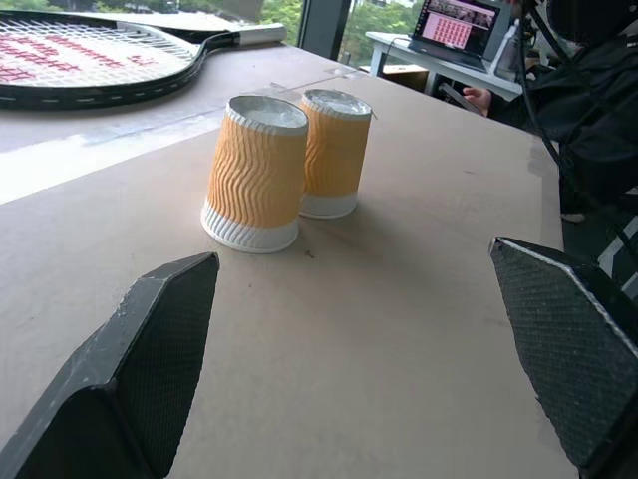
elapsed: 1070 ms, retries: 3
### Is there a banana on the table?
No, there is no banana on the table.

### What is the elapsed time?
1070 ms

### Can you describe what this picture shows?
Two orange and white paper cups stand upside down on a table near a racket, with dark gripper jaws in front and a laptop on a desk in the background.

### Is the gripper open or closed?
The gripper is open.

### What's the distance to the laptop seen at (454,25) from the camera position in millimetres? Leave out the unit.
1566

